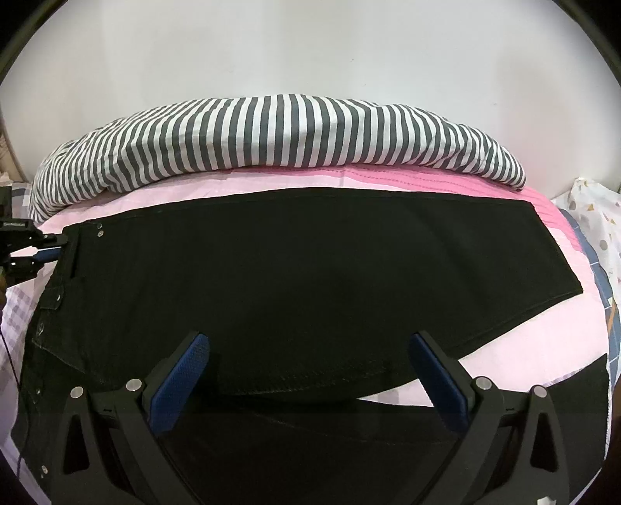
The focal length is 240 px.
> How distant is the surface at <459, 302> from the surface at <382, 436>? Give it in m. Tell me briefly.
I get 0.128 m.
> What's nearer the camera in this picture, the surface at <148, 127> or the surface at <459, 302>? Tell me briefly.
The surface at <459, 302> is closer.
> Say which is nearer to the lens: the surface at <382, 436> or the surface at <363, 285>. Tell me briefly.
The surface at <382, 436>, it seems.
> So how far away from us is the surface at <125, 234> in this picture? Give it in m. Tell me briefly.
About 0.215 m from the camera.
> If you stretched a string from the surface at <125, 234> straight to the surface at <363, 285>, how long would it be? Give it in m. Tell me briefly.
0.263 m or so.
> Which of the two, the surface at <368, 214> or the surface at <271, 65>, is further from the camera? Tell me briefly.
The surface at <271, 65>, I'd say.
